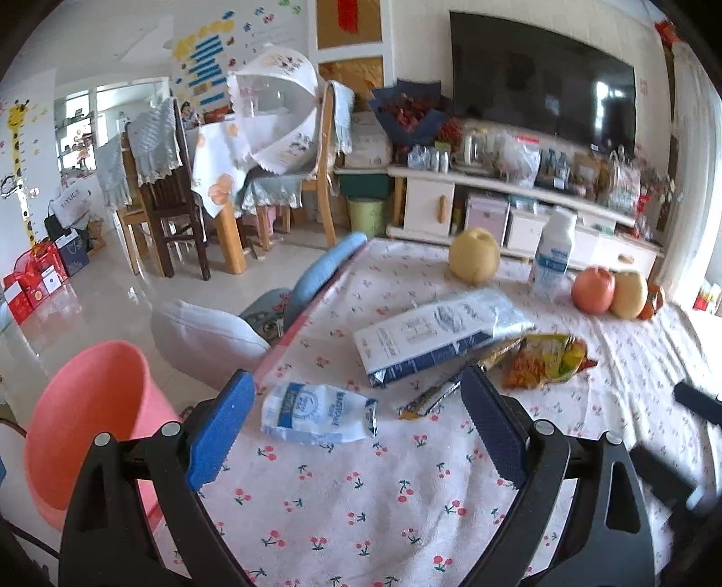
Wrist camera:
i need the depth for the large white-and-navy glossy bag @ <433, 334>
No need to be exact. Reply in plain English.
The large white-and-navy glossy bag @ <433, 334> is at a depth of 24 cm.

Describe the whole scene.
A gripper reaches over a table with a cherry-patterned white cloth, which holds packets, a bottle and some round fruit. Behind it is a bright living area with a long cabinet beneath a wall-mounted television. A dining table and chairs stand further back on a shiny floor.

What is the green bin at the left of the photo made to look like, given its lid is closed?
The bin at the left is pink, not green, and it is open at the top.

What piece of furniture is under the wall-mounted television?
A long, low white cabinet with a cluttered top is under the television.

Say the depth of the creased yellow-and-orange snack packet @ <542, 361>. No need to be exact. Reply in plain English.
Seen from the camera, the creased yellow-and-orange snack packet @ <542, 361> lies at a depth of 21 cm.

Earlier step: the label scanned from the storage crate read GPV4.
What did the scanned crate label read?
GPV4

